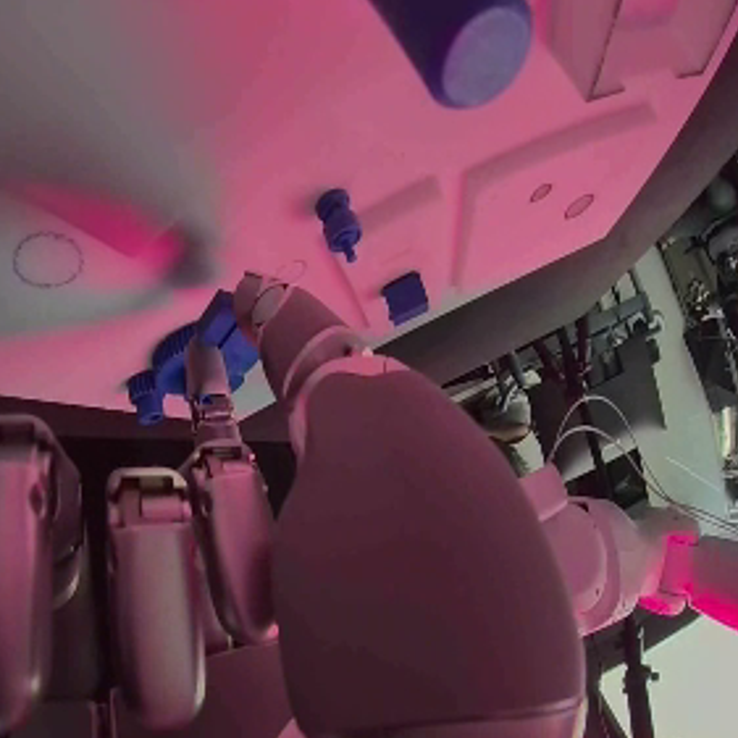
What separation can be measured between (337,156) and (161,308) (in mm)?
89

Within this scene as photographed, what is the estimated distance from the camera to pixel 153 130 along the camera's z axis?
64mm

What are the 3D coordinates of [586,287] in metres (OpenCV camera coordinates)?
(0.306, -0.097, 0.455)

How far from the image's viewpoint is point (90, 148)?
0.057m

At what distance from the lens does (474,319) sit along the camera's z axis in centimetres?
36.7

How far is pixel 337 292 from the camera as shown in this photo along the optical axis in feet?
0.642

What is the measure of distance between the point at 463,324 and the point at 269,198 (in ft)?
0.938

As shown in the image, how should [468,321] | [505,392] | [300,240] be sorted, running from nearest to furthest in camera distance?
1. [300,240]
2. [468,321]
3. [505,392]

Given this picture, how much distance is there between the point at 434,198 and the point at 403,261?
38 mm

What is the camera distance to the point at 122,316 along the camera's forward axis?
0.124 metres

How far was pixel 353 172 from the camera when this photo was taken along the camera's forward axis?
4.88 inches

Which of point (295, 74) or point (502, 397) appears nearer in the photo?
point (295, 74)

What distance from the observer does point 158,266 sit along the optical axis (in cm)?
11.4

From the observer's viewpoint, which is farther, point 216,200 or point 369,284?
point 369,284

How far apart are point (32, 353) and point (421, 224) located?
178mm

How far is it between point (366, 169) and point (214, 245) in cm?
6.1

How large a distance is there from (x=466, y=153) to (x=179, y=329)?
14.3 cm

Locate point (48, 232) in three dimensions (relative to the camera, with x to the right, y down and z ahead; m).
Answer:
(-0.092, -0.038, 0.074)

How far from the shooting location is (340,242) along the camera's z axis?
0.127m

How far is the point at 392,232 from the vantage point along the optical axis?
5.96 inches

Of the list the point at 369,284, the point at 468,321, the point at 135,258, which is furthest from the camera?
the point at 468,321

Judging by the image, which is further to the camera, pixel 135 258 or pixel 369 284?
pixel 369 284

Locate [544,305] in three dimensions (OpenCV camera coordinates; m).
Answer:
(0.235, -0.071, 0.451)
